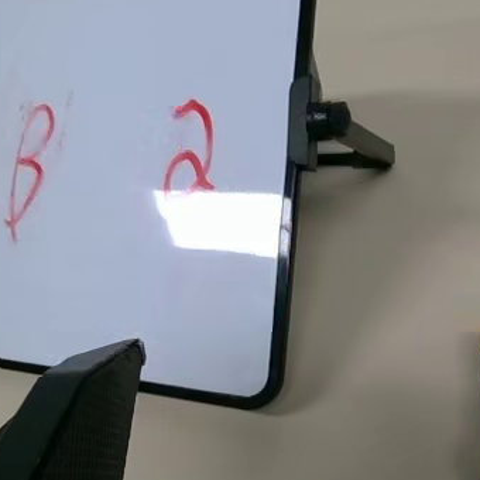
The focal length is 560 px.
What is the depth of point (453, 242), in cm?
21.7
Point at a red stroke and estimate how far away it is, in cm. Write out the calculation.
Location: (33, 160)
Edge pixels: (13, 240), (44, 105)
Apparent size = √((44 - 13)² + (240 - 105)²) = 139 px
True size ≈ 6.3 cm
Depth = focal length · true size / apparent size = 560 · 6.3 / 139 = 25.4 cm
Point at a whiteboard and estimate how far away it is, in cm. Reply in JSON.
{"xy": [76, 178], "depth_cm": 24.2}
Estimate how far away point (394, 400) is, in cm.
19.7
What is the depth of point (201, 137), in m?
0.218
